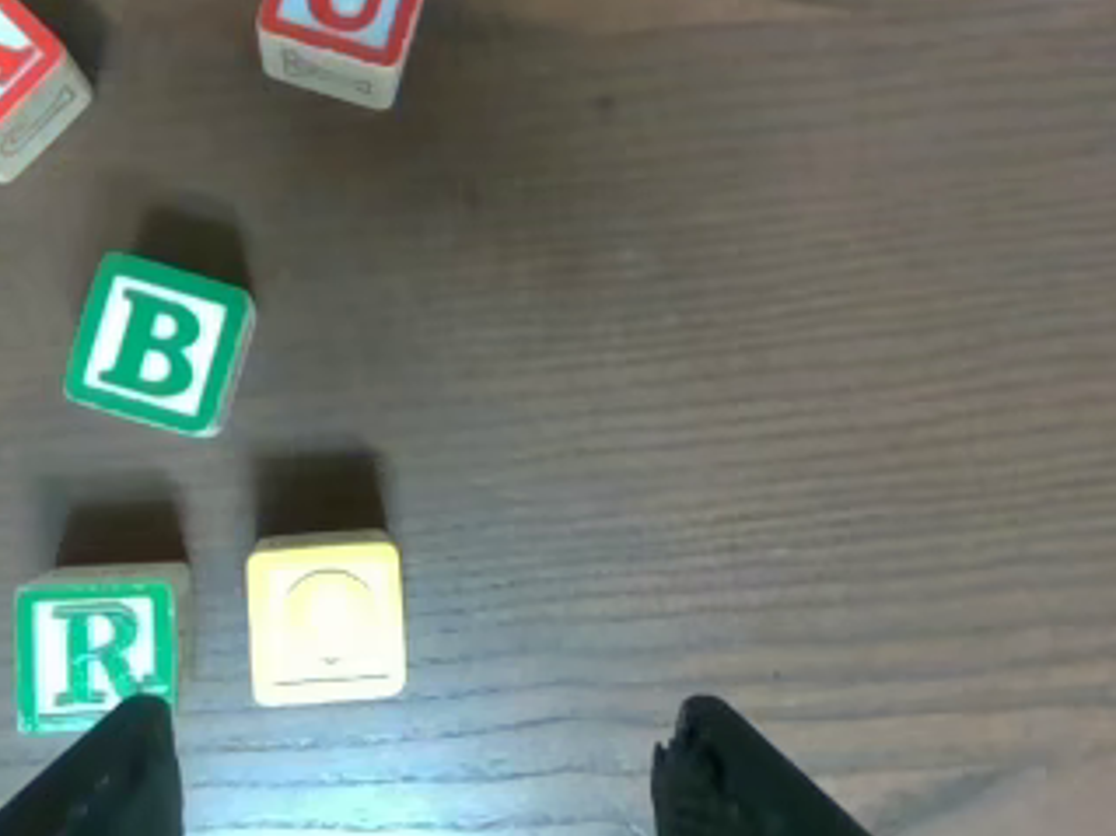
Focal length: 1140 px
If detections are sorted by top-left-origin y in ascending order, which comes first, the yellow block at [320, 575] or the green-edged block at [166, 330]?

The green-edged block.

Cutting the print down the middle and keeping only the right piece, would you still have most of the green-edged block at [166, 330]?

No.

Imagine wiping the image blank with a sideways stroke beginning at the left border. Does the yellow block at [320, 575] vanish ahead of the centre point?

Yes.

Should someone behind the camera, looking the same way, grab the green-edged block at [166, 330] with their right or left hand to avoid reaching across their body?

Left.

Turning the photo upside down by spinning it 180 degrees, on which side would the yellow block at [320, 575] appear, left or right?

Right.

